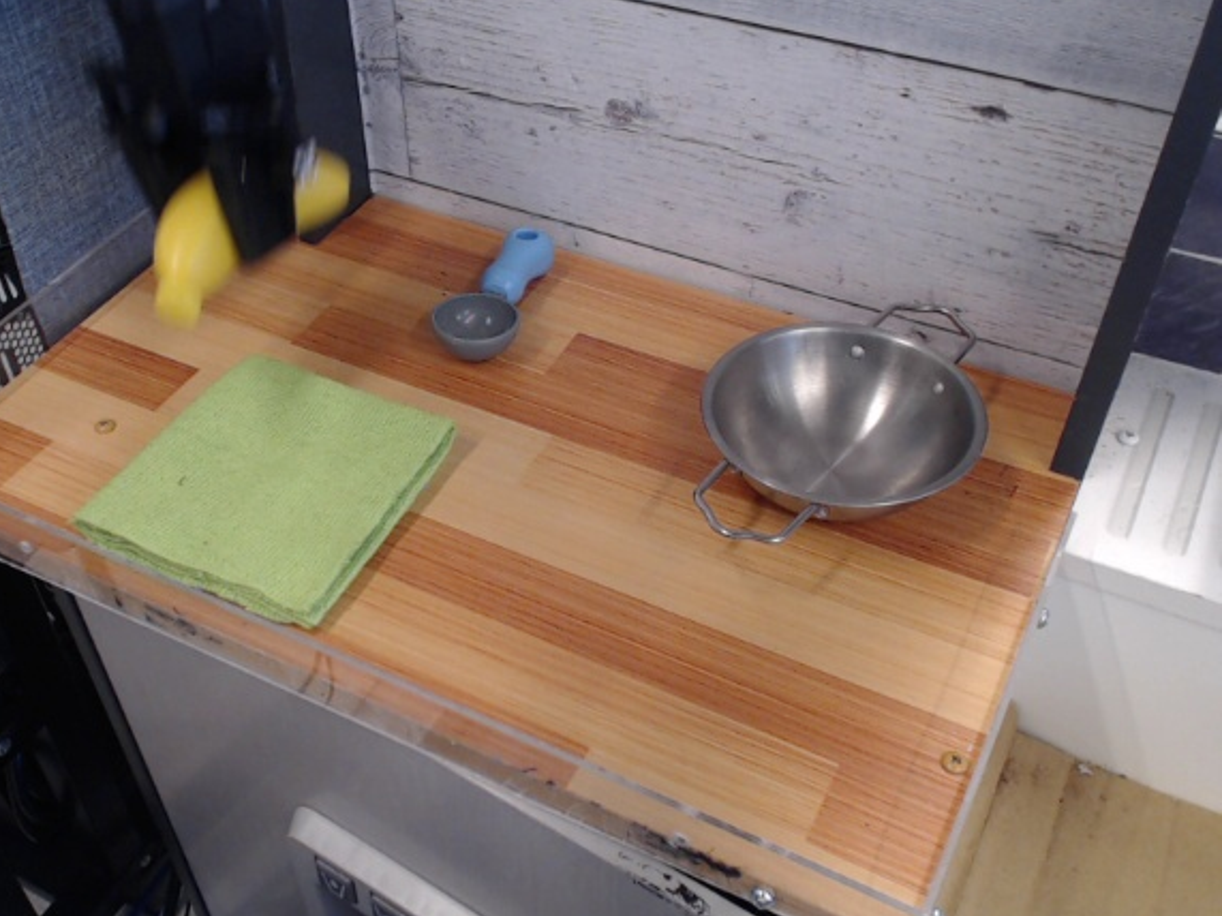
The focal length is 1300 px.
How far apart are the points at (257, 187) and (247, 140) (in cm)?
1.7
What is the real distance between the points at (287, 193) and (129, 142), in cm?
6.0
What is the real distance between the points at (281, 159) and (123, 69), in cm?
7.9
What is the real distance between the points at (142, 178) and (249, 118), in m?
0.059
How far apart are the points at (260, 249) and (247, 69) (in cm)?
6.3
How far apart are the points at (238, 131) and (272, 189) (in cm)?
3.4
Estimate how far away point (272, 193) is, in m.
0.480
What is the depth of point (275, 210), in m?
0.484
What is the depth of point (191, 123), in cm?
47.4
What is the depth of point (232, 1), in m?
0.449
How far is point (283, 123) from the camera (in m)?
0.440
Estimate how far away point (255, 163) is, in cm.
45.5
